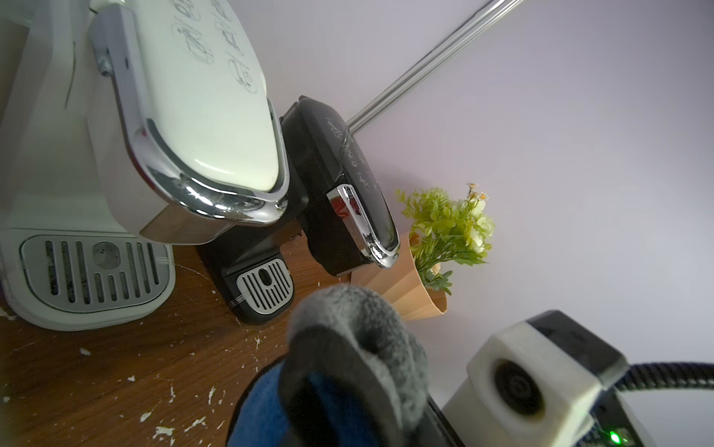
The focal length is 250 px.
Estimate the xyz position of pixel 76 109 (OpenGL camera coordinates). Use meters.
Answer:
(-0.163, 0.068, -0.145)

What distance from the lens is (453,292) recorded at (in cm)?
64.4

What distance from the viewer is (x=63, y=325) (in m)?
0.208

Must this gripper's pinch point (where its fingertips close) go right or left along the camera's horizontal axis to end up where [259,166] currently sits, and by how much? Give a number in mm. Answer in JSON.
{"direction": "left", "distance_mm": 61}

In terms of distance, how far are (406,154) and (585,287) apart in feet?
1.607

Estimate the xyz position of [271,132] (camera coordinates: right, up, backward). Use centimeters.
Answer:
(-6.0, 6.6, -17.4)

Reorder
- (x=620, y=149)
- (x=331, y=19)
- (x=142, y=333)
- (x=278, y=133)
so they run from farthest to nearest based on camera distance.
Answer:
(x=620, y=149), (x=331, y=19), (x=142, y=333), (x=278, y=133)

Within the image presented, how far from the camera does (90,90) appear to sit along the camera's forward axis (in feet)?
0.446

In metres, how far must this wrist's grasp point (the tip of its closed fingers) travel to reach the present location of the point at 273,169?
0.126

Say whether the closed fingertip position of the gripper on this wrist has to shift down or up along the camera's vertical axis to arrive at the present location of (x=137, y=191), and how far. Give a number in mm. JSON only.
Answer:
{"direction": "up", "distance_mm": 70}

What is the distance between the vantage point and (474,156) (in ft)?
1.996

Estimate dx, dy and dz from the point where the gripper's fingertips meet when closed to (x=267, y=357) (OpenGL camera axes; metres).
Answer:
(-0.133, -0.121, -0.279)

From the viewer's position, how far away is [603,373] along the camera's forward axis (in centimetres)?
9.1

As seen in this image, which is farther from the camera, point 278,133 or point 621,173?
point 621,173

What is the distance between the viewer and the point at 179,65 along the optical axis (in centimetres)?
13.5

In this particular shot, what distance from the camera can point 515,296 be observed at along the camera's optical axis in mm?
584

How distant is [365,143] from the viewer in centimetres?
73.7

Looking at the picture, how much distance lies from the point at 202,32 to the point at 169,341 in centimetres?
28.5

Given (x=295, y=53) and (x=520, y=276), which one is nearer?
(x=295, y=53)

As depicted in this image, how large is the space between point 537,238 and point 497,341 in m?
0.575

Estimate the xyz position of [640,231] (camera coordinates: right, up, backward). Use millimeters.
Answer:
(553, 6, -486)

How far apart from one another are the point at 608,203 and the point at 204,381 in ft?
2.466

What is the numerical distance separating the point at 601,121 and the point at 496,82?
0.218m

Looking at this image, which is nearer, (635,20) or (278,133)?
(278,133)

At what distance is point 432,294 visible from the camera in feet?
2.071

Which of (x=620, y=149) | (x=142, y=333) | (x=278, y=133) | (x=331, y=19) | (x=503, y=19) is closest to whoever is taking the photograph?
(x=278, y=133)

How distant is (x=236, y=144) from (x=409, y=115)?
2.036ft
